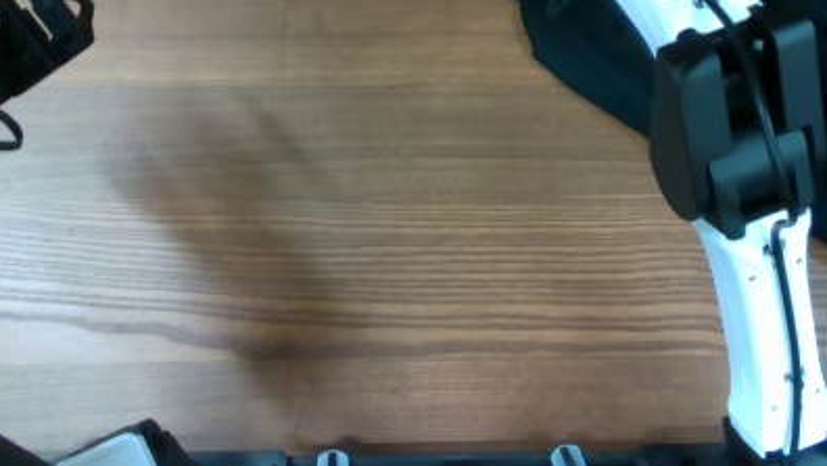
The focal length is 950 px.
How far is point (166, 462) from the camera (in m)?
0.700
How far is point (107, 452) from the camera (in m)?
0.631
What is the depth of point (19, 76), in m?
0.688
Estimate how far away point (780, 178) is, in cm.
59.3
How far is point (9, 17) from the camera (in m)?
0.673
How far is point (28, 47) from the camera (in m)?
0.679
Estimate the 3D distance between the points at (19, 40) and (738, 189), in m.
0.500
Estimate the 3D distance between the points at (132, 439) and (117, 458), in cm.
3.0
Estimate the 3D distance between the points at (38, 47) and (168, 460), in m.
0.314
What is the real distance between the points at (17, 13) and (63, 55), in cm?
4.4
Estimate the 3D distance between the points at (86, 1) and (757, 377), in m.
0.573
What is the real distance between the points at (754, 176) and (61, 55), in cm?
48.6
